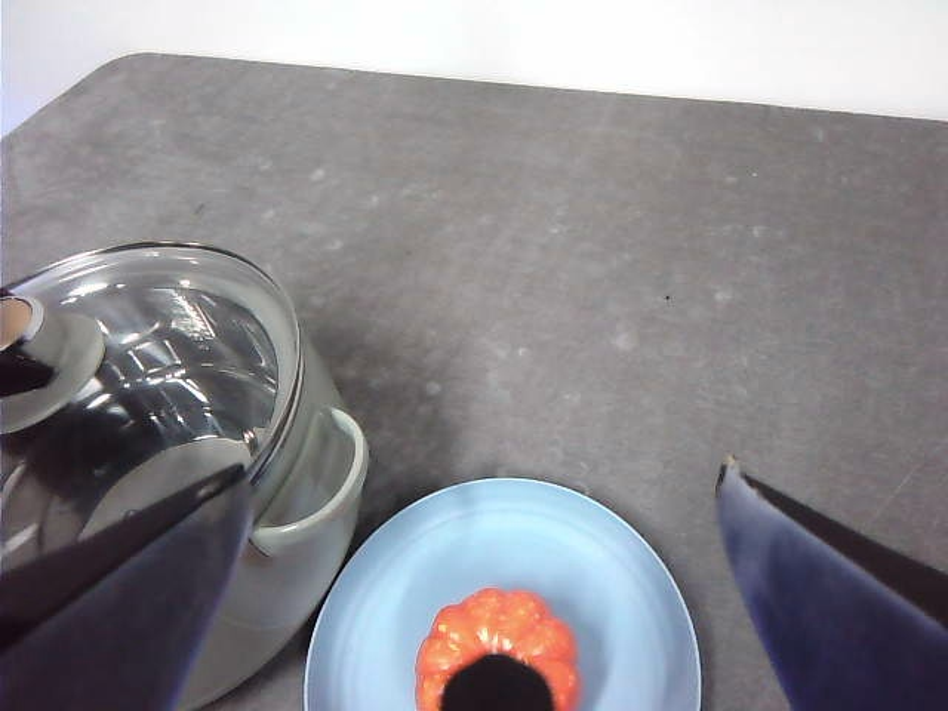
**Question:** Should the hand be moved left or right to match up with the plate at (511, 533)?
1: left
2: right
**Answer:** 2: right

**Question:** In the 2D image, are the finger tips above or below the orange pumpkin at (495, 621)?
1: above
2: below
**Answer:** 1: above

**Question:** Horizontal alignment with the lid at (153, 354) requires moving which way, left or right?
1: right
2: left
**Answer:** 2: left

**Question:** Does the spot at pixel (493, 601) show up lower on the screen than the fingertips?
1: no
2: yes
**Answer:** 2: yes

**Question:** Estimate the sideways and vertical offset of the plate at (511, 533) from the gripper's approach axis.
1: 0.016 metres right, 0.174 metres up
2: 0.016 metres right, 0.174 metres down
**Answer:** 2: 0.016 metres right, 0.174 metres down

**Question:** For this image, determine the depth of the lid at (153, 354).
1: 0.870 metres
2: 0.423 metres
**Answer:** 2: 0.423 metres

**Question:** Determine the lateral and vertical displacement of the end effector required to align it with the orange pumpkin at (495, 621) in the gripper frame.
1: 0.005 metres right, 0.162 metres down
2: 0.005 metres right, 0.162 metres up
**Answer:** 1: 0.005 metres right, 0.162 metres down

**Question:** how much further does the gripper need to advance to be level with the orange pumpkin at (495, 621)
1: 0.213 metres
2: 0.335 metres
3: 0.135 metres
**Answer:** 3: 0.135 metres

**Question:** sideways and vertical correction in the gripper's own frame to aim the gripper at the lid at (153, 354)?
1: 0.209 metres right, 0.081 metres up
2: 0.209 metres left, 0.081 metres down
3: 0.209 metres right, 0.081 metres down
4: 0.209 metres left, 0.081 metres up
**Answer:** 2: 0.209 metres left, 0.081 metres down

